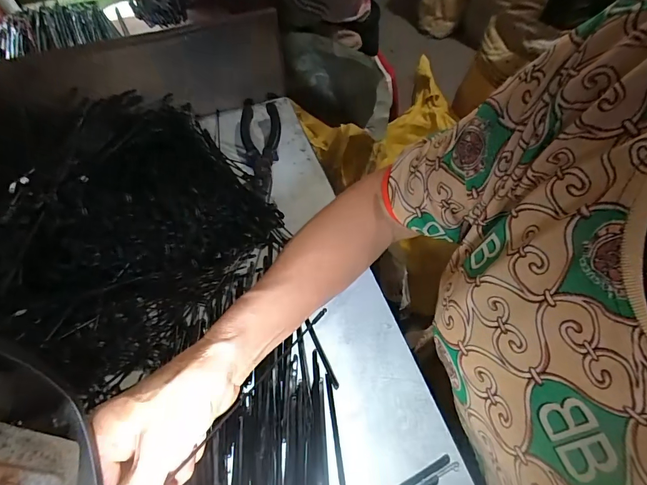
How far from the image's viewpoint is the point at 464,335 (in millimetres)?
253

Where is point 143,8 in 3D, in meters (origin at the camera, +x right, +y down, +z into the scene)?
(-0.358, -0.466, 0.747)

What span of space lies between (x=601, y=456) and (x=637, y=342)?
0.211ft

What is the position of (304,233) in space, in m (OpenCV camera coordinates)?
(-0.016, -0.007, 0.311)

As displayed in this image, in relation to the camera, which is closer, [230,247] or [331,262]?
[331,262]

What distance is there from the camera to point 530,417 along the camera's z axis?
216 mm

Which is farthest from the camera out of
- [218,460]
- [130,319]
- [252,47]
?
[252,47]

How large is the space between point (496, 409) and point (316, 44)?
2.315 ft

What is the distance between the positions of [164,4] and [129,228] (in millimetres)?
607

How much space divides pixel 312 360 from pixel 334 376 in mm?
25

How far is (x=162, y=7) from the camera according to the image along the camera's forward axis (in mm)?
745

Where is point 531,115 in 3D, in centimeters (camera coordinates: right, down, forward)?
(12.2, -7.4, 22.0)

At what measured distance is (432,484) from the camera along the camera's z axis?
0.27 m

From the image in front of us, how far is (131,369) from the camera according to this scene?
32.8cm

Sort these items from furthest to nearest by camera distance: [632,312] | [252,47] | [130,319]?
[252,47]
[130,319]
[632,312]

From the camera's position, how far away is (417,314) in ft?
3.50

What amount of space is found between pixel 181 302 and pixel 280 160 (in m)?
0.22

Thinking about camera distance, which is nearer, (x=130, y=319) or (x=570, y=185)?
(x=570, y=185)

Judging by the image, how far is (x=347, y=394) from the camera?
0.31 meters

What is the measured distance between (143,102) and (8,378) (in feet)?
1.38

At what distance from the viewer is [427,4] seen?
1.76m

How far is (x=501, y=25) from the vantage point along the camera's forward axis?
78.9 cm

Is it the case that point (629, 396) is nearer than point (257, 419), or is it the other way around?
point (629, 396)
